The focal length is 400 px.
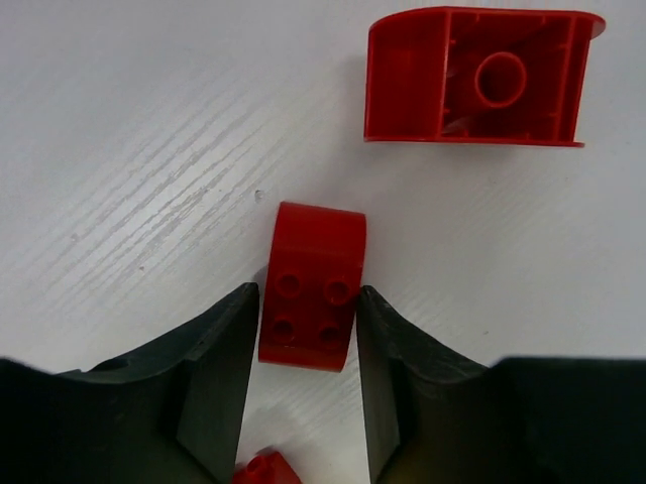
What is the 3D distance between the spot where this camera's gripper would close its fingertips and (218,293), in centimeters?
3.2

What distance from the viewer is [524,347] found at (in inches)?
6.01

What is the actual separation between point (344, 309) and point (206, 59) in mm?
92

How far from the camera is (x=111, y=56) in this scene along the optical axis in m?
0.126

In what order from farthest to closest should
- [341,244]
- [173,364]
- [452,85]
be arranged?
[341,244] > [452,85] > [173,364]

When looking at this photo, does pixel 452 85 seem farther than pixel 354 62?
No

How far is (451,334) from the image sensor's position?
15.1 centimetres

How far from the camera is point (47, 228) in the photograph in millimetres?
139

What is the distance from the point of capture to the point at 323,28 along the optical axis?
0.409 feet

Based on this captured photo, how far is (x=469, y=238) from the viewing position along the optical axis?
5.58 inches

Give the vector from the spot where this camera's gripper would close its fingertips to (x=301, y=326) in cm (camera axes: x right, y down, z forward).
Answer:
(0.0, 0.9, -2.0)

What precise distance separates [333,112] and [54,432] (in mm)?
115

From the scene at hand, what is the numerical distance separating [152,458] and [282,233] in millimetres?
75

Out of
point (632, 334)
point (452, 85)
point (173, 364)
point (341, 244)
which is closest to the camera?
point (173, 364)

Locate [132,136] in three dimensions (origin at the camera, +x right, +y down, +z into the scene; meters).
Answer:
(-0.063, -0.038, 0.132)

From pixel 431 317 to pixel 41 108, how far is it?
0.505 ft

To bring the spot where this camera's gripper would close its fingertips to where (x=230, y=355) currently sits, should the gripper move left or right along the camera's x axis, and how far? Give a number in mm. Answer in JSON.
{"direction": "left", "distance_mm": 17}

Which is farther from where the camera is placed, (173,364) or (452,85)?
(452,85)

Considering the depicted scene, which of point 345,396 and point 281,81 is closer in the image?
point 281,81

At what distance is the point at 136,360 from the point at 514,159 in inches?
5.11

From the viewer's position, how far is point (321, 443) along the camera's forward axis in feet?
0.532

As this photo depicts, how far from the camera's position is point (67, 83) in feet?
0.418

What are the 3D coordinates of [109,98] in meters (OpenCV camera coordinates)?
(-0.069, -0.049, 0.129)

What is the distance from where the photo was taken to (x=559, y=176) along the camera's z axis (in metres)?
0.137

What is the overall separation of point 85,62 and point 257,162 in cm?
6.4

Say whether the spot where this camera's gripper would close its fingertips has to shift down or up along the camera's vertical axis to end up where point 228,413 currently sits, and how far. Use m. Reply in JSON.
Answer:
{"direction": "down", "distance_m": 0.026}

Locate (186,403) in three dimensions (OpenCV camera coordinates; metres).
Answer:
(-0.024, 0.028, 0.070)
